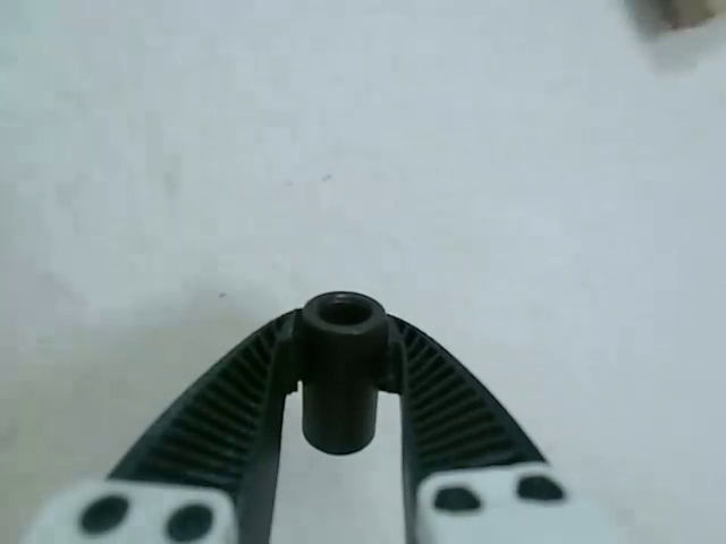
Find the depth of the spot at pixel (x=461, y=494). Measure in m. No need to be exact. Approx. 0.08 meters
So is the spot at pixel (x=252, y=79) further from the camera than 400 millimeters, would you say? No
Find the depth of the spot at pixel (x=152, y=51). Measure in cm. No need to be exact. Approx. 19 centimeters
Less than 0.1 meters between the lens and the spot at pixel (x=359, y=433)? No
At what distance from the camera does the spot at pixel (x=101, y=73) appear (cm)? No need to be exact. Approx. 19 centimeters
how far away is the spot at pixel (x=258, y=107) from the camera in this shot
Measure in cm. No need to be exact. Approx. 20 centimeters
